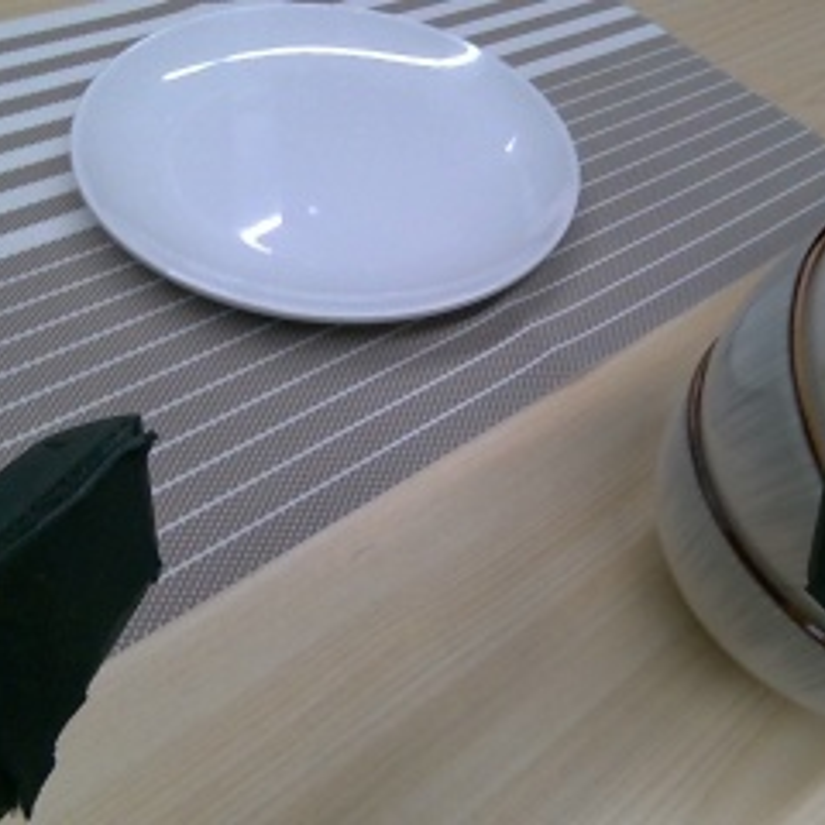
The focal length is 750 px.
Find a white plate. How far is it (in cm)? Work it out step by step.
Pixel: (328, 163)
Edge pixels: (73, 165), (575, 165)
Apparent size = 575 − 73 = 502 px
Physical size ≈ 19.7 cm
Depth = focal length × physical size ÷ apparent size = 750 × 19.7 ÷ 502 = 29.4 cm
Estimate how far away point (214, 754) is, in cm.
18.3
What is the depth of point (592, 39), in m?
0.409
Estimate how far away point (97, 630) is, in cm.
7.9
